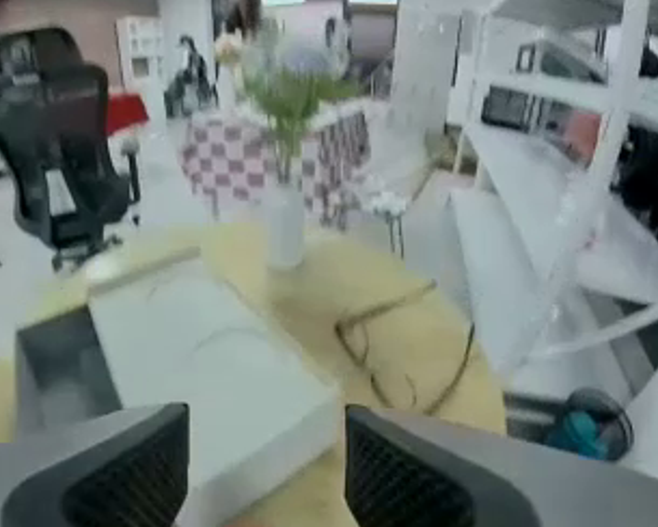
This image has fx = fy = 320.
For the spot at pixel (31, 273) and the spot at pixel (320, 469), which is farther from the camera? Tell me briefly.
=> That's the spot at pixel (31, 273).
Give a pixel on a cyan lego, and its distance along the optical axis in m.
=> There isn't a cyan lego in this view.
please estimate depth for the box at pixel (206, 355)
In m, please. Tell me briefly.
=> Somewhere near 0.250 meters.
